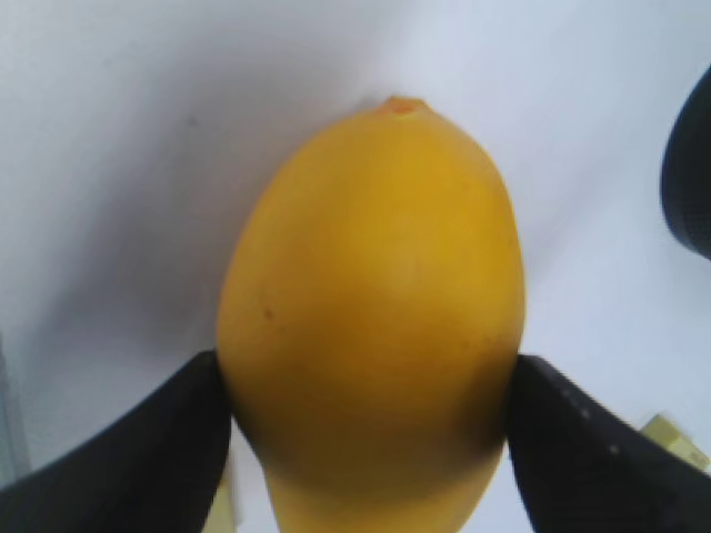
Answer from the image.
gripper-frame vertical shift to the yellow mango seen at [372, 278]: 1.4 inches up.
